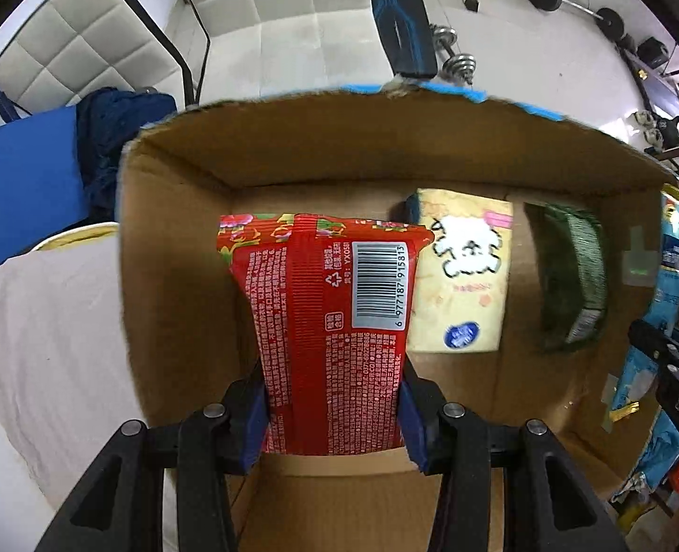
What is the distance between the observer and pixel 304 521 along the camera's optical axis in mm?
152

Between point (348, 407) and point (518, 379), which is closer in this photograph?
point (348, 407)

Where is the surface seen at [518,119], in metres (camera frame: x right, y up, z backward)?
(0.072, 0.062, -0.087)

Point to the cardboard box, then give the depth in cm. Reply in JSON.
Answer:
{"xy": [179, 260], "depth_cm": 12.6}

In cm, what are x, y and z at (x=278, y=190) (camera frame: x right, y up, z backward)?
(-4.0, 5.7, -18.4)

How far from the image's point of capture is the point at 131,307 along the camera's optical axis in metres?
0.091

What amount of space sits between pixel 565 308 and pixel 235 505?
0.266 meters

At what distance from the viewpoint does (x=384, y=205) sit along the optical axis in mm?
186

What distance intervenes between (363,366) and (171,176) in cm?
11.8

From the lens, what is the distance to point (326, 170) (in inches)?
6.29

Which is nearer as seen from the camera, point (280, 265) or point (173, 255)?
point (280, 265)

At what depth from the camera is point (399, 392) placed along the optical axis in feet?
0.303

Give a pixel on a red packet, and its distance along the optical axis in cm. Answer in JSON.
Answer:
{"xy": [325, 331], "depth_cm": 8.7}

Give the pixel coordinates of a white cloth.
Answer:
(56, 345)

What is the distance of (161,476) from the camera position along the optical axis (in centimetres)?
5.6

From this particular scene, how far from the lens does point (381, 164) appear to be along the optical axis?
15.4 centimetres

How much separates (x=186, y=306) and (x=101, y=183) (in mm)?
564

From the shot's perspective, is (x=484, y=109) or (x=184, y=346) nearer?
(x=484, y=109)

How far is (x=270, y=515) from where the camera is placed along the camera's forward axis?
0.155 metres

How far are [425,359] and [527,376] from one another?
10.0 cm
